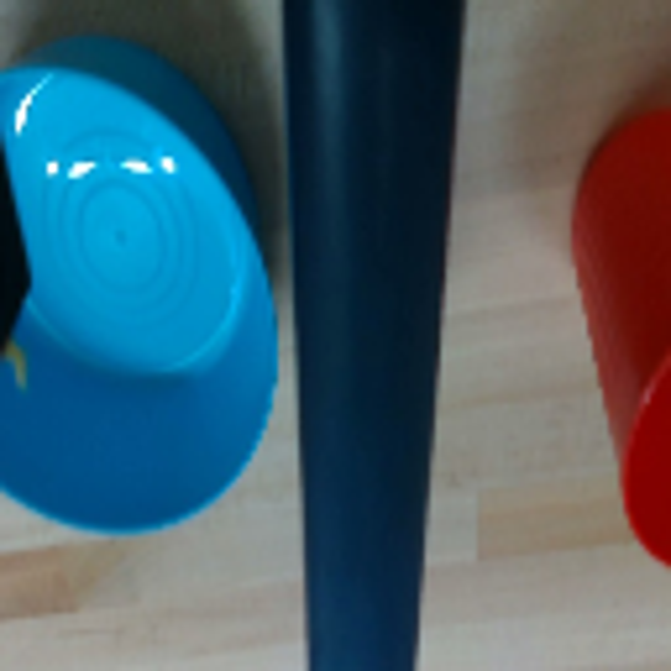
hey which is further back, the spot at (96, 70) or the spot at (55, 254) the spot at (55, 254)
Camera distance of the round blue bowl @ (128, 275) (millimetres)? 232 millimeters
Can you tell how far the spot at (18, 610) is from the camera (millimetres)? 316 millimeters
depth of the spot at (563, 374)
In millimetres, please. 261 millimeters
depth from camera for the spot at (138, 290)
In millimetres, please. 234 millimeters
how far the spot at (18, 610) from the round blue bowl @ (128, 275)
In millimetres, please. 164 millimeters
How much distance separates the camera from the spot at (495, 343) (millimetres)? 254 millimeters
